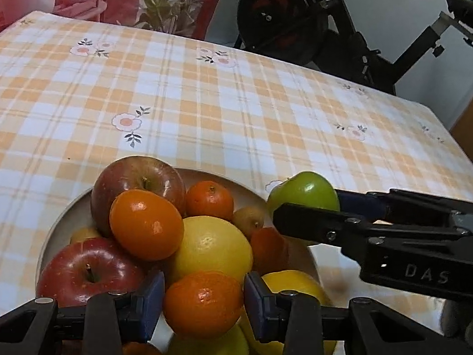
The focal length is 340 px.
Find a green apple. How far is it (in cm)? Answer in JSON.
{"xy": [308, 189], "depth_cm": 19.1}
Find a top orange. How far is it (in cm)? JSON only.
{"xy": [145, 223], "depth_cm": 16.7}
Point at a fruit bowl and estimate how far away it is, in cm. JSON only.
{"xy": [75, 217], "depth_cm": 22.3}
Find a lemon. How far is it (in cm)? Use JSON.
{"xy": [213, 246], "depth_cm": 19.0}
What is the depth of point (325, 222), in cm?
17.2
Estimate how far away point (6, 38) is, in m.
0.407
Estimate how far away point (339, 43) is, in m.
1.187
